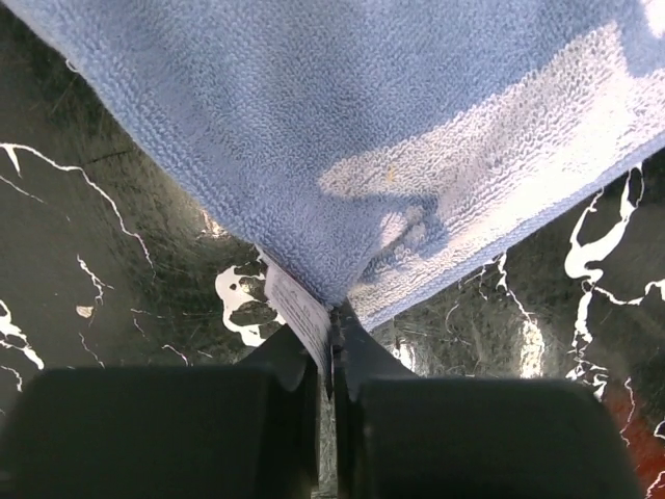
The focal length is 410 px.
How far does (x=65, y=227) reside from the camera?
0.14 m

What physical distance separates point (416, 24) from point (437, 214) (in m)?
0.06

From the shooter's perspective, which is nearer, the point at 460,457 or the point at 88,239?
the point at 460,457

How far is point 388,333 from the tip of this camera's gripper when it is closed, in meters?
0.03

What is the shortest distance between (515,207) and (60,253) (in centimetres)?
15.6

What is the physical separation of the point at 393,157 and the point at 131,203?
8.6 centimetres

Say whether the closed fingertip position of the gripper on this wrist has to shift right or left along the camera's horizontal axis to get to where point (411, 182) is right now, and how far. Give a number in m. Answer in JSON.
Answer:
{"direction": "right", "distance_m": 0.027}

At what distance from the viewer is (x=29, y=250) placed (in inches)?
5.41

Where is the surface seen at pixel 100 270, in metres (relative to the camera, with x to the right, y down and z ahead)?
(-0.083, 0.006, 0.142)

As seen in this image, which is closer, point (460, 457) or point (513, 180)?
point (460, 457)

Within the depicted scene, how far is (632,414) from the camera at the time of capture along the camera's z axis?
190 millimetres

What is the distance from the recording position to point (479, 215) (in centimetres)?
13.5

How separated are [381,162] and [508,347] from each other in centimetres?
9.8

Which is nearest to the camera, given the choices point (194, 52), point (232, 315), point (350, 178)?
point (194, 52)

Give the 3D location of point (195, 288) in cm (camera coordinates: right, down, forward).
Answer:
(-5.0, 1.3, 14.8)

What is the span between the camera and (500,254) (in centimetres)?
14.8

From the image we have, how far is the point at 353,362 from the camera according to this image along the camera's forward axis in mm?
84

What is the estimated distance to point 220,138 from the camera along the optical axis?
117 mm

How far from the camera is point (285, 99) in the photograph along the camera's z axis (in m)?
0.12

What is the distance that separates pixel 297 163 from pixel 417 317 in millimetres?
76

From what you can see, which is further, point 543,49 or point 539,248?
point 539,248

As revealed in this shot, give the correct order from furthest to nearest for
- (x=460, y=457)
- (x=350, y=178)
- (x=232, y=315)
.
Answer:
(x=232, y=315), (x=350, y=178), (x=460, y=457)

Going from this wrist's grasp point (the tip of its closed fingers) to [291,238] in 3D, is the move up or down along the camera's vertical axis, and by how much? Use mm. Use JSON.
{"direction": "up", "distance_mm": 24}

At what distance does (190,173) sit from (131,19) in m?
0.04

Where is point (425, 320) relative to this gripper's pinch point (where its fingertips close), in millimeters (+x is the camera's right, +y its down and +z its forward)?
(38, 7, 10)

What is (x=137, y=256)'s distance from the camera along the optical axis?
141 millimetres

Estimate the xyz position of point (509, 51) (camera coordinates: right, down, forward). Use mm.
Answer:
(50, -58, 114)
